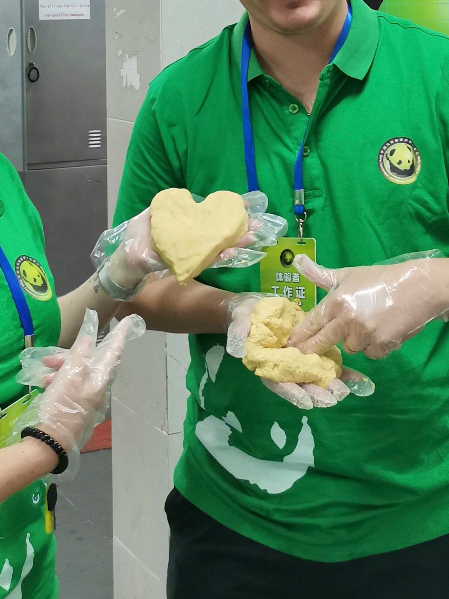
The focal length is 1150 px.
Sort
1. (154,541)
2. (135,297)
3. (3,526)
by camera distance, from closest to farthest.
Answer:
(3,526) → (135,297) → (154,541)

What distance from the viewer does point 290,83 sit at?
155 cm

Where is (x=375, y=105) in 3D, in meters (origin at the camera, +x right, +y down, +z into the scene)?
(0.20, -0.25, 1.50)

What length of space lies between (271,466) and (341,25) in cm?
60

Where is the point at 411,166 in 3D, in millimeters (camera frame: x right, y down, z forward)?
(243, -174, 1494)

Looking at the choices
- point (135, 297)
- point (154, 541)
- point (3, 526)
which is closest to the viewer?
point (3, 526)

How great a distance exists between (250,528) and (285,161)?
0.49 m

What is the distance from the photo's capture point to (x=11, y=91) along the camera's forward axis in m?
5.08

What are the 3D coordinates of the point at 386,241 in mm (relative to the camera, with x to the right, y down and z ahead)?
(209, -76, 1500)

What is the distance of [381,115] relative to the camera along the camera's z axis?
1.50 metres

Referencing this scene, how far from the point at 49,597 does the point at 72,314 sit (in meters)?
0.35

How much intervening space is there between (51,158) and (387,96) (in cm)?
386

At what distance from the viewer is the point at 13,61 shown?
5082mm

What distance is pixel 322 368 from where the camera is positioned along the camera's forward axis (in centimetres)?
141

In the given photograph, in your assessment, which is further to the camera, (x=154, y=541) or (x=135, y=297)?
(x=154, y=541)

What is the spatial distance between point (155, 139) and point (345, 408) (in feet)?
1.52

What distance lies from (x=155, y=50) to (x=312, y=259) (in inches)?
35.4

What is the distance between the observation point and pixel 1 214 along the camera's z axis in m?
1.40

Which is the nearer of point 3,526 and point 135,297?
point 3,526

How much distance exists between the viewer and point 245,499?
1577 millimetres

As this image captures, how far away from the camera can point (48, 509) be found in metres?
1.48

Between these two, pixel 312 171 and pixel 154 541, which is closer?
pixel 312 171

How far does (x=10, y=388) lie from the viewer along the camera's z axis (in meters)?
1.32
